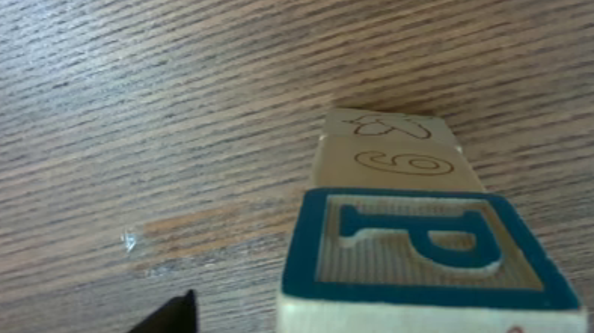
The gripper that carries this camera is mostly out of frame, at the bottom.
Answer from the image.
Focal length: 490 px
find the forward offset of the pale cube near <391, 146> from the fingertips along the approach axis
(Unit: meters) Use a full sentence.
Ignoring sideways offset, the pale cube near <391, 146> is ahead of the fingertips along the gripper's axis by 0.017 m.
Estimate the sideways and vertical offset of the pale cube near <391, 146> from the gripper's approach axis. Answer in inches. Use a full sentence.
To line the gripper up with the pale cube near <391, 146> in its own frame, it should move 0.5 in to the right and 1.2 in up.
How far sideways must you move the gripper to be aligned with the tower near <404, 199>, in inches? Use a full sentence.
With respect to the gripper tips, the lateral displacement of the tower near <404, 199> is 0.4 in to the right.
